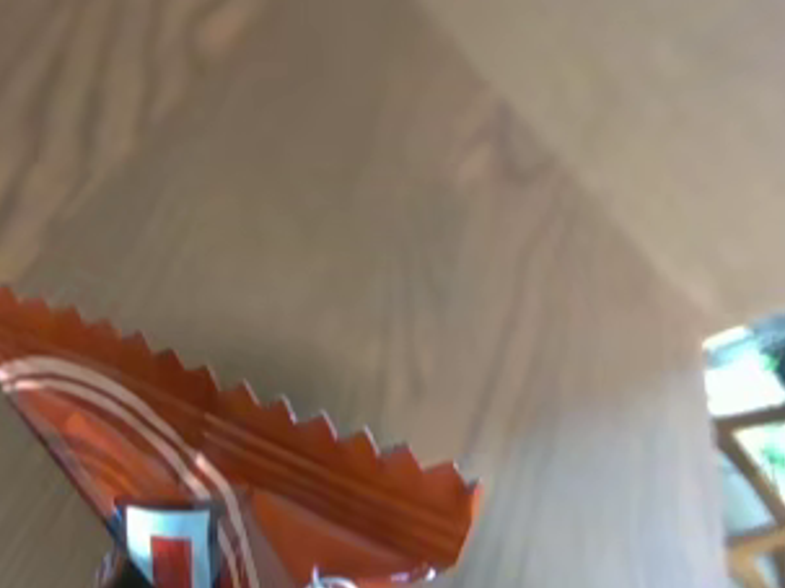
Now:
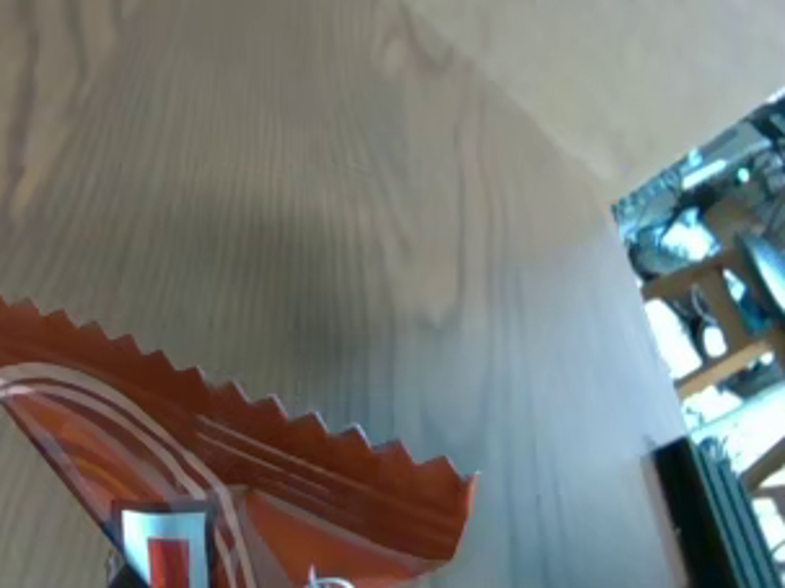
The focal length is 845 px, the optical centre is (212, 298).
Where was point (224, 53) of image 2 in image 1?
[258, 160]
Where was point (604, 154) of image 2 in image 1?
[709, 286]
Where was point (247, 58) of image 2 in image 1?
[285, 166]
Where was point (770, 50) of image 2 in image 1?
out of view
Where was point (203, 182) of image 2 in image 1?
[186, 307]
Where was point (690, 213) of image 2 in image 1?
out of view
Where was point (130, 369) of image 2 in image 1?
on the gripper
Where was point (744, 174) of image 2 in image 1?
out of view
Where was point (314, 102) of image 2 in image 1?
[354, 216]
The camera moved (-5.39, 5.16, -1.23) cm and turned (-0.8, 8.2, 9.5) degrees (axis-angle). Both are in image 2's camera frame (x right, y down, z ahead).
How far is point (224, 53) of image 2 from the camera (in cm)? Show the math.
In image 1: (258, 160)
Lens distortion: small
Corrected for the turn = (258, 160) rotated by (0.8, -8.2, -9.5) degrees = (113, 152)
Shift in x = 113 - 224 = -111 px
Pixels from centre = 113 - 212 = -99 px
Depth = (focal length * move right - pixels from centre * move ahead) / shift = (845 * (-5.39) - (-99) * (-1.23)) / (-111) = (-4554.55 - 121.77) / (-111) = -4676.32 / (-111) = 42.1 cm
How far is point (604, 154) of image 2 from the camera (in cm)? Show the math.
In image 1: (709, 286)
Lens distortion: small
Corrected for the turn = (709, 286) rotated by (0.8, -8.2, -9.5) degrees = (550, 209)
Shift in y = 209 - 154 = 55 px
Pixels from centre = 209 - 298 = -89 px
Depth = (focal length * move down - pixels from centre * move ahead) / shift = (845 * 5.16 - (-89) * (-1.23)) / 55 = (4360.2 - 109.47) / 55 = 4250.73 / 55 = 77.3 cm
